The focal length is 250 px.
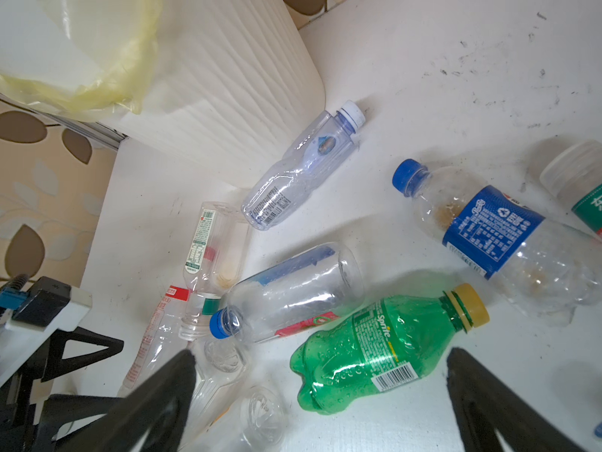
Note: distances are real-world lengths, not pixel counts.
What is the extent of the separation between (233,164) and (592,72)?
36.7 centimetres

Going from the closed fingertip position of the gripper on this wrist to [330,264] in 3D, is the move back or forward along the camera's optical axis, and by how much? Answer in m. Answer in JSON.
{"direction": "forward", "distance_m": 0.132}

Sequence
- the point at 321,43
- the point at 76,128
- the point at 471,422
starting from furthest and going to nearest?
the point at 76,128 > the point at 321,43 > the point at 471,422

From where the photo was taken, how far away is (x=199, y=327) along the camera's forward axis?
1.074 ft

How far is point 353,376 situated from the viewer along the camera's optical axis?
0.643 feet

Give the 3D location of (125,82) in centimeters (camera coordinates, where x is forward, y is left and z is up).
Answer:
(18.8, 12.4, 9.6)

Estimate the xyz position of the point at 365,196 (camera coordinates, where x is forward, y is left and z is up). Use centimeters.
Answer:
(29.1, -7.7, 3.2)

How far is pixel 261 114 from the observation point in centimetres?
28.0

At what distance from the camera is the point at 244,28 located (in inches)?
9.10

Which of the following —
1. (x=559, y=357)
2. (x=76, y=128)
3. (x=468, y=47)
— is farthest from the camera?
(x=76, y=128)

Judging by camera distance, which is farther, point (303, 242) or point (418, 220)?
point (303, 242)

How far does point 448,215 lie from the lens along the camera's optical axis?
0.622 ft

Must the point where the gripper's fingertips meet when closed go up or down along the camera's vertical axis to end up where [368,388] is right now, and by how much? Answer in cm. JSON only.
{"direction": "down", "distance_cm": 6.9}

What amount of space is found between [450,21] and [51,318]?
53.6 centimetres

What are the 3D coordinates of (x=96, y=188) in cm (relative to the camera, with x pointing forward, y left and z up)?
(72.3, 54.8, 9.4)

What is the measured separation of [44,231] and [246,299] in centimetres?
64.6

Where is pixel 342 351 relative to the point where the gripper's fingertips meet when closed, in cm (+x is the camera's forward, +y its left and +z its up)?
(10.9, -2.7, -4.6)

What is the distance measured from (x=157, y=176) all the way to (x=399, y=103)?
517 mm

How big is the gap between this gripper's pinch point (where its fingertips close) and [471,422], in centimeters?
5.2

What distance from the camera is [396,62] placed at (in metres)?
0.32

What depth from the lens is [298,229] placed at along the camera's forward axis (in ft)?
1.08

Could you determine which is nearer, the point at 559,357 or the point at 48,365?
the point at 559,357

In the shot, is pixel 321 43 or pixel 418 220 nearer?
pixel 418 220

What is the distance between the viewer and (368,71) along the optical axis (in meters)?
0.34

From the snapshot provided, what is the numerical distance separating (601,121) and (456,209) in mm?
149

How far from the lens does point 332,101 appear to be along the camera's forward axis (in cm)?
35.8

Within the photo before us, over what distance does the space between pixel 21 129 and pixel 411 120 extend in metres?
0.84
